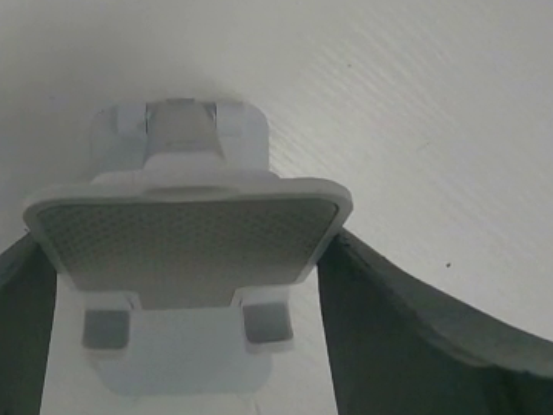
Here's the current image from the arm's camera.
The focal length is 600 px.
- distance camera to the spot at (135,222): 0.116 meters
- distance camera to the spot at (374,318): 0.105 meters
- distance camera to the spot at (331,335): 0.136 meters
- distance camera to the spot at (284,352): 0.244 meters
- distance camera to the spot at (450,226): 0.251 meters
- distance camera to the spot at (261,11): 0.229 meters
